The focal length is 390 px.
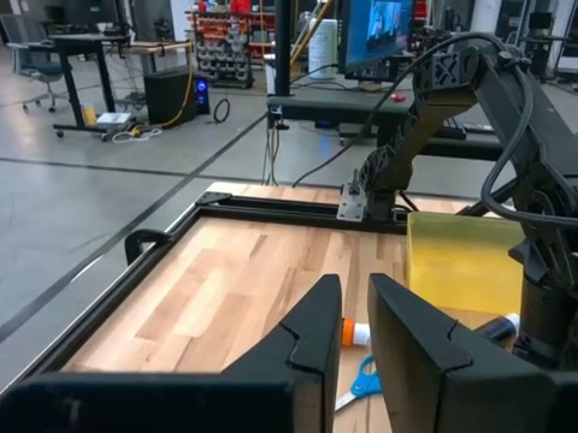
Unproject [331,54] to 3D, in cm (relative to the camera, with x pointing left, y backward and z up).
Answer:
(-15.5, -140.2, 58.4)

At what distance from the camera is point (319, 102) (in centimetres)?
117.3

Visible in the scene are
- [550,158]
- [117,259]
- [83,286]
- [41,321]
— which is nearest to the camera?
[550,158]

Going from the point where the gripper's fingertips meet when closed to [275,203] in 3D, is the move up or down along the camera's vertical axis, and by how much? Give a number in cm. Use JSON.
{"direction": "up", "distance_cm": 4.7}

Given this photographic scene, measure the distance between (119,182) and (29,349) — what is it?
1.756 meters

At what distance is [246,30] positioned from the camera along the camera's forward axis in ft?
18.259

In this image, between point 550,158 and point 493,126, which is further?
point 493,126

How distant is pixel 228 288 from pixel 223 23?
568.3 cm

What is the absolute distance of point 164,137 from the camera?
13.847 feet

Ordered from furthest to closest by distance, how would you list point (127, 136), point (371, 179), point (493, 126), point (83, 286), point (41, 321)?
1. point (127, 136)
2. point (83, 286)
3. point (41, 321)
4. point (371, 179)
5. point (493, 126)

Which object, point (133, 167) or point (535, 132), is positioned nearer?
point (535, 132)

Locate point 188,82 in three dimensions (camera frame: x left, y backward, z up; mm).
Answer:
(1161, -4646, 1562)

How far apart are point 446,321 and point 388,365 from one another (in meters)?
0.019

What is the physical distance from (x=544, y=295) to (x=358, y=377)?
235 mm

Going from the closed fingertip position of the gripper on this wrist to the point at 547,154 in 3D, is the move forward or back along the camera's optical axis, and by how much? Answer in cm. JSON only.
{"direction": "forward", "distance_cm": 18.0}

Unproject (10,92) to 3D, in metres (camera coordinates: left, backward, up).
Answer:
(3.602, -5.329, 1.616)

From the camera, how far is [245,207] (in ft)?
2.738

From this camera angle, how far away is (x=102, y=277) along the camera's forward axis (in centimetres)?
210.9

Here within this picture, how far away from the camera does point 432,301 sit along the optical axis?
553 millimetres

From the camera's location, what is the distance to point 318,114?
1.186 metres

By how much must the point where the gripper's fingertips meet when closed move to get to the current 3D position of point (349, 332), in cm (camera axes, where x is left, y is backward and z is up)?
(-5.7, -37.3, -12.5)

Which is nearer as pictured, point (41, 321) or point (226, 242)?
point (226, 242)

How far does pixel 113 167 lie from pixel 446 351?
375.6 centimetres

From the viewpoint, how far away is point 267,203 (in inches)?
33.03

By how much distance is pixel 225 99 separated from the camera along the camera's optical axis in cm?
532.0

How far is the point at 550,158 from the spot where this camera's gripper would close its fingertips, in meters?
0.264

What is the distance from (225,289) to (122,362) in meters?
0.173
